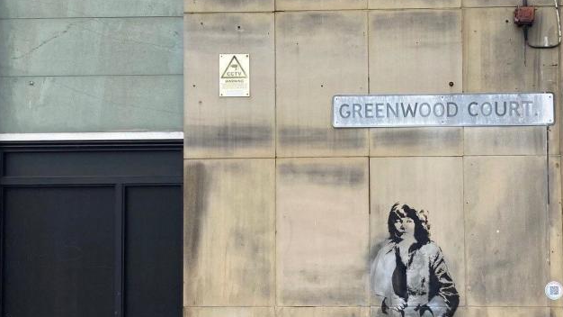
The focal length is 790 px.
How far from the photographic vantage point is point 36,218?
7211mm

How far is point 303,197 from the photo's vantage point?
6640 millimetres

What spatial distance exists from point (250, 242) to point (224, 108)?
1.15 m

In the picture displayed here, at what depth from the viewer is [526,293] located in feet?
20.7

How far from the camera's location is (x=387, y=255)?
6.52m

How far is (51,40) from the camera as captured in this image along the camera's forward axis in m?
7.22

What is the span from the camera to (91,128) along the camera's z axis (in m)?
7.13

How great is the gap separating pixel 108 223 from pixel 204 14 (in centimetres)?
201

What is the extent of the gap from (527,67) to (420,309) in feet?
7.19

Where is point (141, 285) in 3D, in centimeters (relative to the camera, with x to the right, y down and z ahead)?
(-121, 111, 703)

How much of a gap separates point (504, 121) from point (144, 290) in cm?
341

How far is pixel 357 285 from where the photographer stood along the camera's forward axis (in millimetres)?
6518

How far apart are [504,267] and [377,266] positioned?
1049 millimetres

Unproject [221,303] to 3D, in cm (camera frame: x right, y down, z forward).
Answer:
(-49, 121, 664)

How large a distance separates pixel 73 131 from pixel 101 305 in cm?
154

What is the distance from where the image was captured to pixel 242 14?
684 centimetres

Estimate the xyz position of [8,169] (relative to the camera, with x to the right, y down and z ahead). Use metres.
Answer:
(-2.40, 0.10, 7.28)

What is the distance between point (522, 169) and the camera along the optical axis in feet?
21.0
